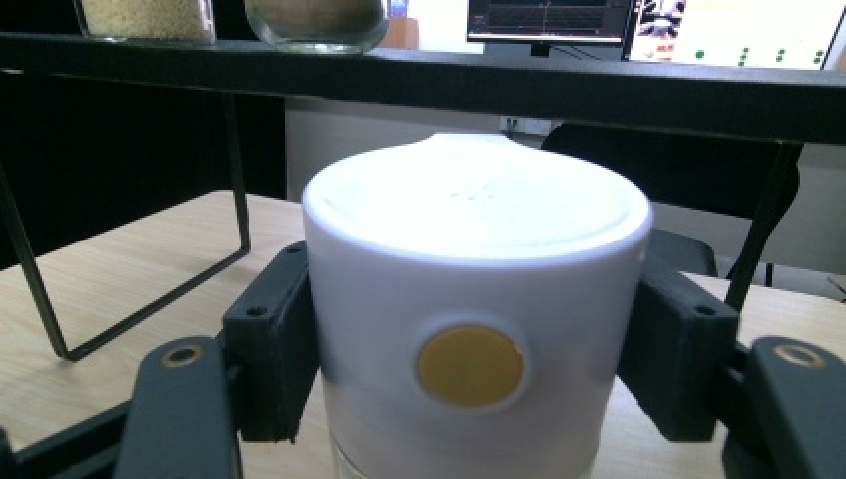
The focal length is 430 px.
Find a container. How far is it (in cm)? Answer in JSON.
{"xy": [475, 320], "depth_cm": 5.9}
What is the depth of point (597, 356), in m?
0.069
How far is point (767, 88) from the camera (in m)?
0.121
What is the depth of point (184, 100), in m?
1.465
